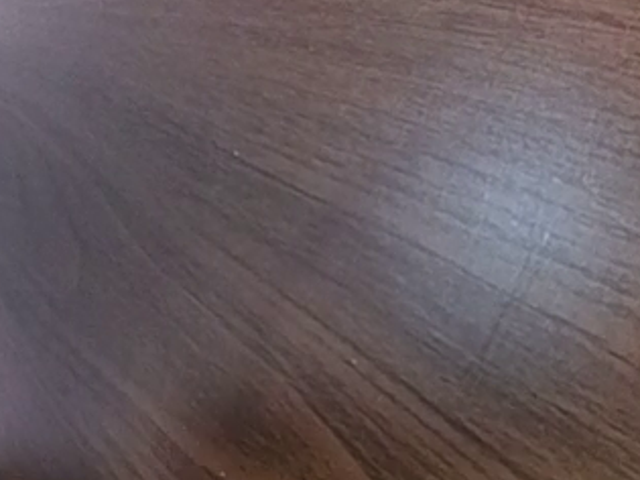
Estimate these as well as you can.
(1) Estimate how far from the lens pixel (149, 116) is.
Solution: ~0.215 m.
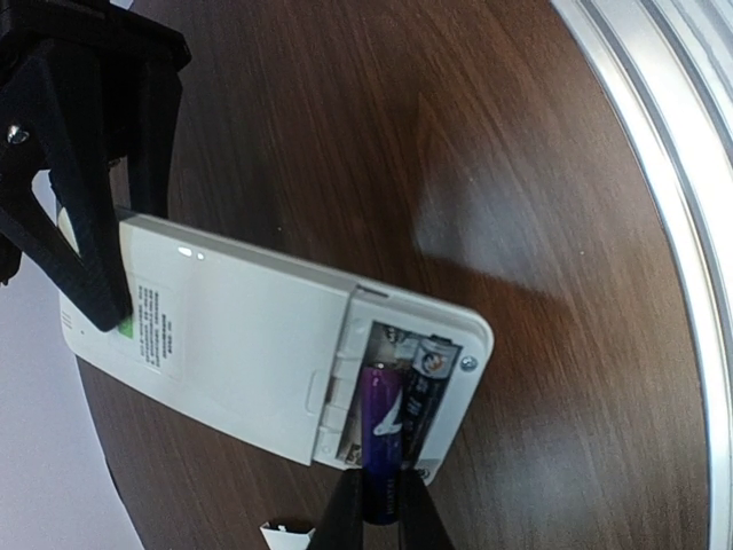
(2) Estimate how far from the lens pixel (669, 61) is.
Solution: ~0.118 m.
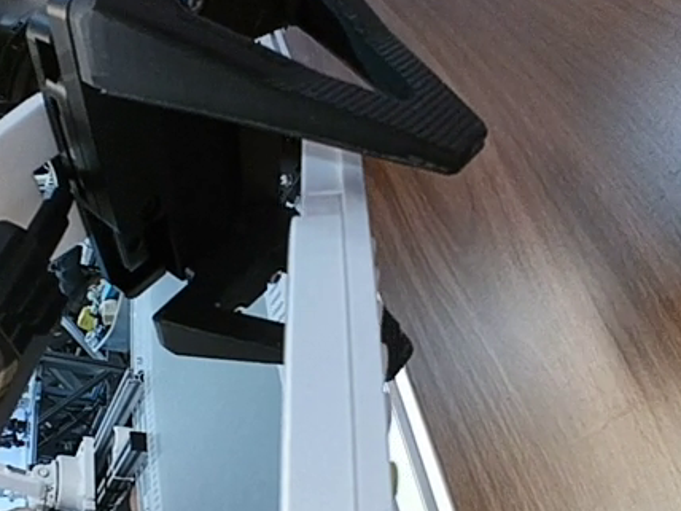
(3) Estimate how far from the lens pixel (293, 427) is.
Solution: ~0.071 m.
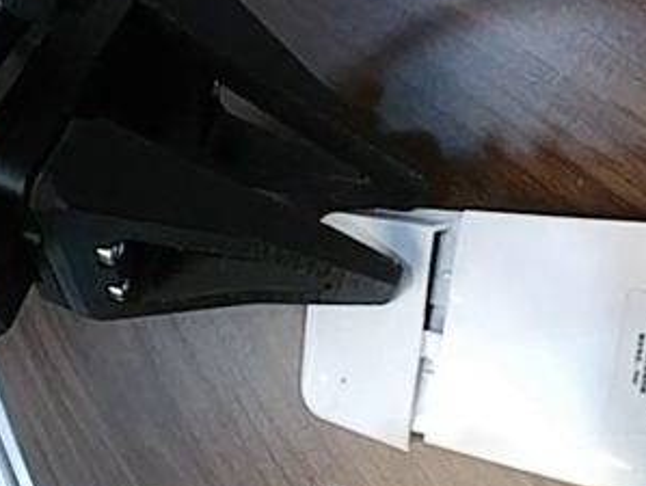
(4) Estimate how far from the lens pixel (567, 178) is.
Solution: ~0.168 m.
